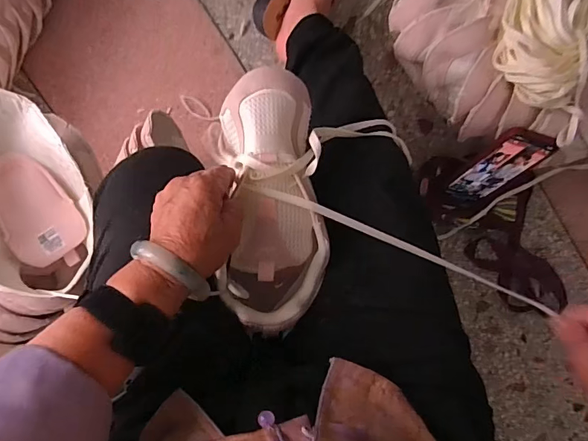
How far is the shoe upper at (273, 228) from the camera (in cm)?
39.7
